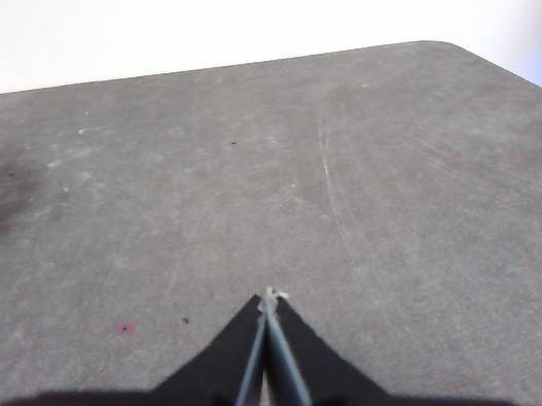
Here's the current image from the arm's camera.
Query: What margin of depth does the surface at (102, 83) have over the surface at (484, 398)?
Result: 47 cm
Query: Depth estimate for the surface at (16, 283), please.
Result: 33 cm
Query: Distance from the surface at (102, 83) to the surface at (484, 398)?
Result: 65 cm
